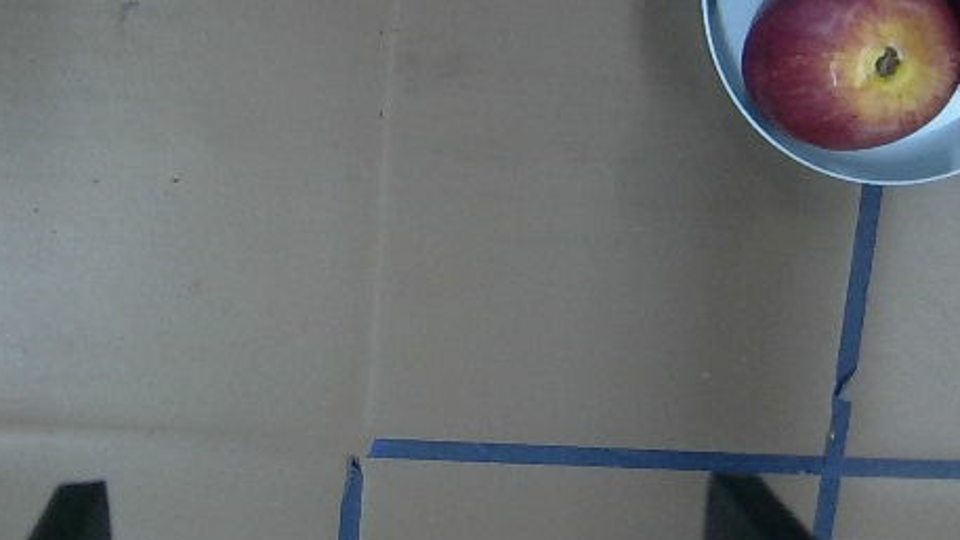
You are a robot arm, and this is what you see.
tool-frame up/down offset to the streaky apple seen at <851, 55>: up 2.9in
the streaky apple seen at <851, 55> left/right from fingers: right 7.6in
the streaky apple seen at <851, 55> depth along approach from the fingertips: 9.1in
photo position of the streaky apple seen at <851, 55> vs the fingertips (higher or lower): higher
